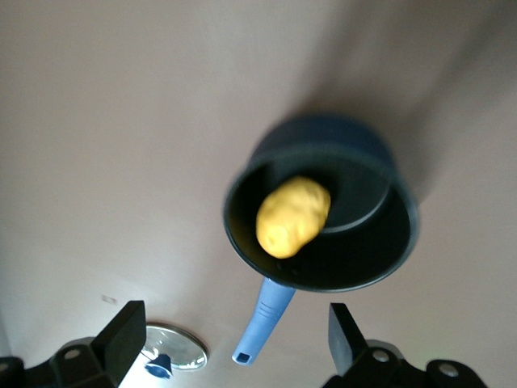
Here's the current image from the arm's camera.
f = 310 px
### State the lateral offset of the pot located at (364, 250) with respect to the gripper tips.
12.5 centimetres right

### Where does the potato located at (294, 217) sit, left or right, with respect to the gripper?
right

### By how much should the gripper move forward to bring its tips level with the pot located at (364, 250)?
17.0 centimetres

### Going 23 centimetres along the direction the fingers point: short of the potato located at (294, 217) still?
no

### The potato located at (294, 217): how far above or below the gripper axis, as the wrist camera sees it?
2.1 centimetres up

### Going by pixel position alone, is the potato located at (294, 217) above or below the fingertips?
above

